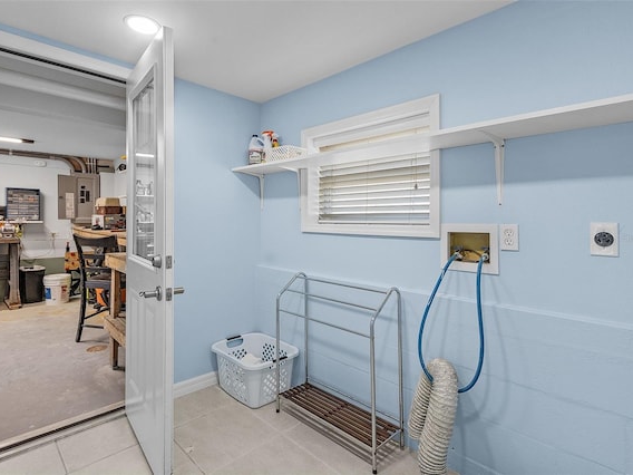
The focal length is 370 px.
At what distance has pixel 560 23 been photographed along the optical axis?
1494 millimetres

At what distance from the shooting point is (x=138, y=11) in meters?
1.64

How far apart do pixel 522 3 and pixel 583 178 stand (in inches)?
30.8

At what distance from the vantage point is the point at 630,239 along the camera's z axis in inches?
54.0

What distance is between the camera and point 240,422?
7.13 ft

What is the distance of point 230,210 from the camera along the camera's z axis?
2698 millimetres

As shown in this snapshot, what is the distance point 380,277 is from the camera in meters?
2.12

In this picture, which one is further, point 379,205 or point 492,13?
point 379,205

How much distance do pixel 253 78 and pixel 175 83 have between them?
0.51 m

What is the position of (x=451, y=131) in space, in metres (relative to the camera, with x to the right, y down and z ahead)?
(0.56, -0.44, 1.54)

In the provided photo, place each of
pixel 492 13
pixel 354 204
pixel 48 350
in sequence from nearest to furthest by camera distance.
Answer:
pixel 492 13 → pixel 354 204 → pixel 48 350

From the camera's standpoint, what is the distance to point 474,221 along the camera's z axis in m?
1.75

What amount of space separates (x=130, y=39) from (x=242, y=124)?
978 mm

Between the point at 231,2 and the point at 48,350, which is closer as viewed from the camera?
the point at 231,2

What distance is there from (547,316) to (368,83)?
151cm

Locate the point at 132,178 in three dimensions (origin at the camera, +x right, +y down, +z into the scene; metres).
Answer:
(-1.02, -0.32, 2.02)

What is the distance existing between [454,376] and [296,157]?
4.71ft

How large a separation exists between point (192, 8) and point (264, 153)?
109 centimetres

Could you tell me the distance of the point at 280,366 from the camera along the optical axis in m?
2.39

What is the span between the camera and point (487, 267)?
1.69 meters

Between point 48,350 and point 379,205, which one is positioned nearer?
point 379,205

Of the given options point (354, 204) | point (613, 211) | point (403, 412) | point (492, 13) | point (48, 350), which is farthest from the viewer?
point (48, 350)

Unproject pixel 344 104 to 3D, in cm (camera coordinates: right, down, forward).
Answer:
(17, -82, 229)
